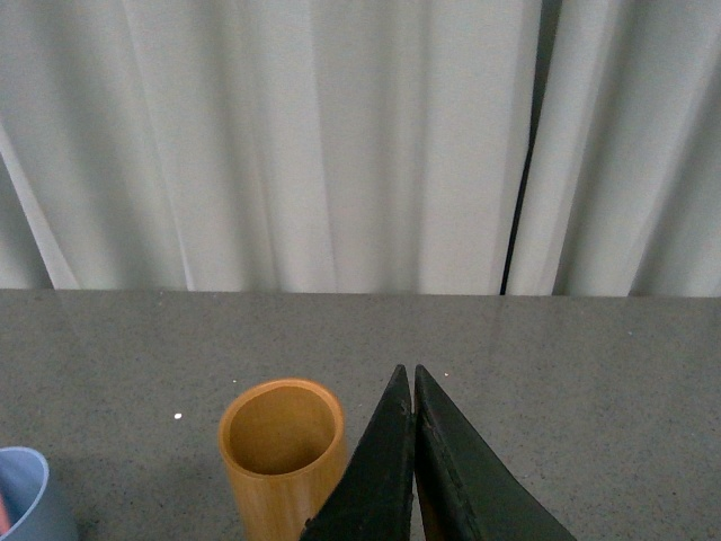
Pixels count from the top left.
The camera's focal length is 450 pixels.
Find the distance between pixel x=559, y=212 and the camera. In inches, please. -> About 21.3 in from the camera.
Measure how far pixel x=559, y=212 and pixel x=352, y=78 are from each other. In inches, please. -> I get 11.5 in.
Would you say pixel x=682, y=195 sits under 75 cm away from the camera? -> yes
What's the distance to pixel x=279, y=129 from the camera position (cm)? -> Close to 51.5 cm.
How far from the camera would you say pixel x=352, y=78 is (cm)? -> Roughly 48.9 cm from the viewpoint.
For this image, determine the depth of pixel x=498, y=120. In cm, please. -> It's about 49.6 cm away.
